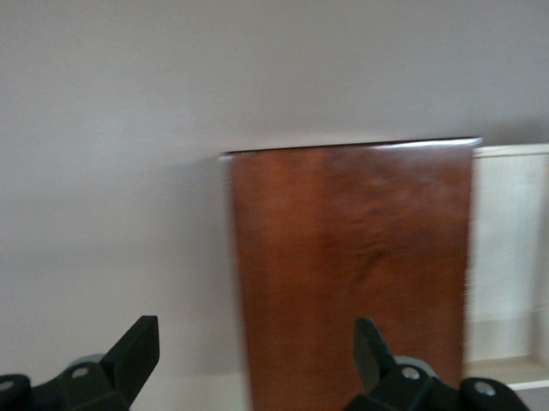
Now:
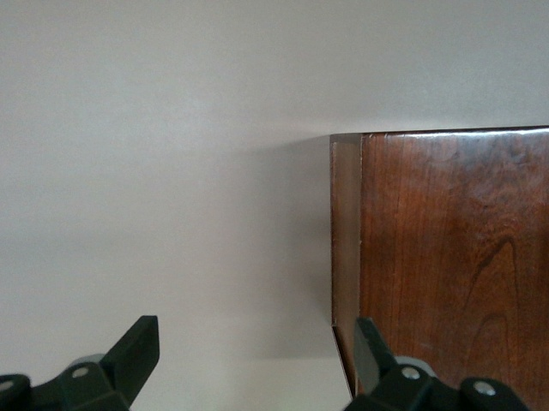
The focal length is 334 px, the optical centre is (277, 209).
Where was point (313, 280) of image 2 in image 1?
[237, 294]
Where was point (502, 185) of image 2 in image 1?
[369, 200]
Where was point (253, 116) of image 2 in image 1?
[166, 134]
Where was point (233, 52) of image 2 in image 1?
[142, 72]
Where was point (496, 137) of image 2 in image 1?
[356, 153]
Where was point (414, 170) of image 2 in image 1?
[280, 188]
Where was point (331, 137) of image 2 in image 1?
[243, 152]
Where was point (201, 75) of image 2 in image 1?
[112, 95]
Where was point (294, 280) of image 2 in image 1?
[218, 295]
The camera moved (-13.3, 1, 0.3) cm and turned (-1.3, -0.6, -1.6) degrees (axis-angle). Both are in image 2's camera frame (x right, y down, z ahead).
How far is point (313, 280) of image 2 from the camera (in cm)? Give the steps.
Same point in image 1: (237, 294)
Lens distortion: small
Without the rotation = (237, 294) rotated by (1.3, 0.6, 1.6) degrees = (239, 285)
Disparity in x = 239 − 313 = -74 px
Pixels from centre = 239 − 277 = -38 px
Depth = (focal length × move right − pixels from centre × move ahead) ÷ disparity = (334 × (-13.3) − (-38) × 0.3) ÷ (-74) = (-4442.2 − (-11.4)) ÷ (-74) = -4430.8 ÷ (-74) = 59.9 cm
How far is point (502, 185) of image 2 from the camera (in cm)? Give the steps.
Same point in image 1: (369, 200)
Lens distortion: small
Without the rotation = (369, 200) rotated by (1.3, 0.6, 1.6) degrees = (373, 195)
Disparity in x = 373 − 502 = -129 px
Pixels from centre = 373 − 277 = 96 px
Depth = (focal length × move right − pixels from centre × move ahead) ÷ disparity = (334 × (-13.3) − 96 × 0.3) ÷ (-129) = (-4442.2 − 28.8) ÷ (-129) = -4471 ÷ (-129) = 34.7 cm
